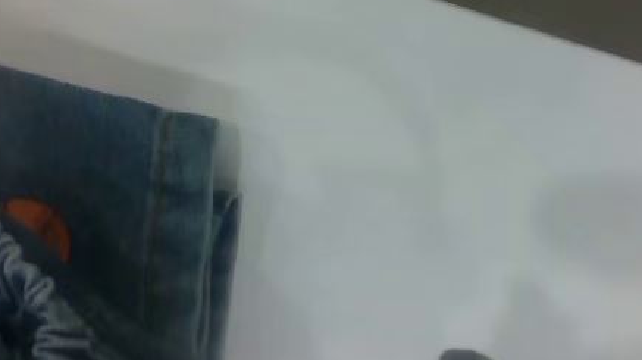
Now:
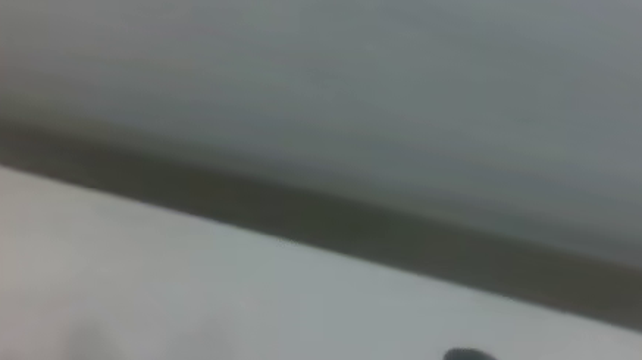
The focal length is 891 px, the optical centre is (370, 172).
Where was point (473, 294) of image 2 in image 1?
[471, 25]
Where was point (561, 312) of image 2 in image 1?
[610, 60]
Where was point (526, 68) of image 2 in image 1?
out of view
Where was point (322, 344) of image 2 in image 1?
[225, 91]
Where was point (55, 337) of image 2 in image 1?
out of view
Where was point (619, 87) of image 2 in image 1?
out of view
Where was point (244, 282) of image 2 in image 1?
out of view
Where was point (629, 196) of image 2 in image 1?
out of view
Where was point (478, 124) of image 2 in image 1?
out of view
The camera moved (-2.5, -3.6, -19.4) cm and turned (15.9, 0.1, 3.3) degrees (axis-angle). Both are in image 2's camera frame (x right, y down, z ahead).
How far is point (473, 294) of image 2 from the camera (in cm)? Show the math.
In image 1: (471, 25)
Lens distortion: small
Without the rotation = (471, 25) rotated by (-15.9, -0.1, -3.3) degrees = (467, 268)
Shift in y = 268 - 294 = -26 px
Pixels from centre = 268 - 172 = 96 px
Depth = (focal length * move down - pixels from centre * move ahead) / shift = (891 * (-3.6) - 96 * (-19.4)) / (-26) = (-3207.6 - (-1862.4)) / (-26) = -1345.2 / (-26) = 51.7 cm
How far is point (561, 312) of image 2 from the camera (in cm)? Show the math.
In image 1: (610, 60)
Lens distortion: small
Without the rotation = (610, 60) rotated by (-15.9, -0.1, -3.3) degrees = (609, 295)
Shift in x = 609 - 561 = 48 px
Pixels from centre = 609 - 370 = 239 px
Depth = (focal length * move right - pixels from centre * move ahead) / shift = (891 * (-2.5) - 239 * (-19.4)) / 48 = (-2227.5 - (-4636.6)) / 48 = 2409.1 / 48 = 50.2 cm
